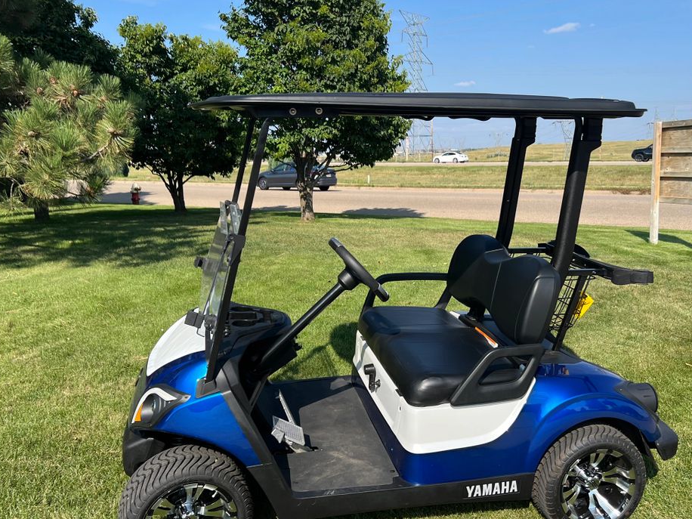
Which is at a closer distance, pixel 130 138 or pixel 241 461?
pixel 241 461

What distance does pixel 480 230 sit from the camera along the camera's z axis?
1145cm

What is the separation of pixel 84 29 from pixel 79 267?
6.58 metres

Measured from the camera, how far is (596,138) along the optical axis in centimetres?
246

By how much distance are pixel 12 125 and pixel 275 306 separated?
327 cm

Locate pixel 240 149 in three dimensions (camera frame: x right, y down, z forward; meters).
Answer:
(-2.32, -2.42, 13.06)

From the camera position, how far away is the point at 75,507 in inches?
107

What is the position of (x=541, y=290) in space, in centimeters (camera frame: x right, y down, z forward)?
(84, 13, 246)

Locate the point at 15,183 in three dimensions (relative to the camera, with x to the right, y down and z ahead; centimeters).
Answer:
(-370, -85, 672)

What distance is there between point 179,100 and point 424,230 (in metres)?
5.88

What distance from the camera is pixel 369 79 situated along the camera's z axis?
1085cm

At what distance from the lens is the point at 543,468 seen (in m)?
2.53

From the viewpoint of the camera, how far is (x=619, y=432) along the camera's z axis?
2562 mm

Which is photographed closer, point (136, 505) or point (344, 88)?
point (136, 505)

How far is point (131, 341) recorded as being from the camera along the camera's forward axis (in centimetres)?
486

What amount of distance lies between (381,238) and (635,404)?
25.0 ft

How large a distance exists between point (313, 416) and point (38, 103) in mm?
4839

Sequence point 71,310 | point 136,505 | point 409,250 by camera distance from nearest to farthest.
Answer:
point 136,505 < point 71,310 < point 409,250

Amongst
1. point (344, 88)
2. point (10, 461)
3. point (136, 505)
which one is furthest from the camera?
point (344, 88)

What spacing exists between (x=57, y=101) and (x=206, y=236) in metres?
3.92

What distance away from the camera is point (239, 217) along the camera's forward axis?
254cm

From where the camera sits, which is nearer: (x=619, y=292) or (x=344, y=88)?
(x=619, y=292)

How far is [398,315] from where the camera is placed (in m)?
3.34
